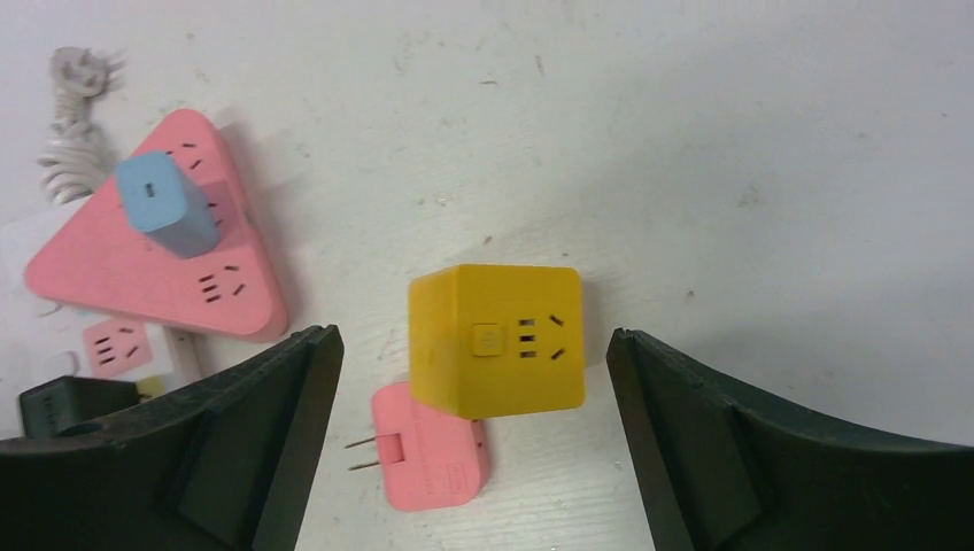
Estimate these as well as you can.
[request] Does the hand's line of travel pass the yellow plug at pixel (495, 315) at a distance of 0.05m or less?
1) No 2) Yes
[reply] 2)
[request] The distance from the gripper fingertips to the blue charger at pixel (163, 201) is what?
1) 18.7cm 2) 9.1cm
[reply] 1)
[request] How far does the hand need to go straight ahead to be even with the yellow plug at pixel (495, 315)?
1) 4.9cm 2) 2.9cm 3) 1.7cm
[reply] 2)
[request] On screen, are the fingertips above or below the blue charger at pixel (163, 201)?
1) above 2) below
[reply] 2)
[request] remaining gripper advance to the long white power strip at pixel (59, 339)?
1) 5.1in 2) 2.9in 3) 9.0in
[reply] 2)
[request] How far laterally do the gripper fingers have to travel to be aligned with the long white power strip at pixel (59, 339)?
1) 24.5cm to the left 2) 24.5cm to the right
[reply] 1)
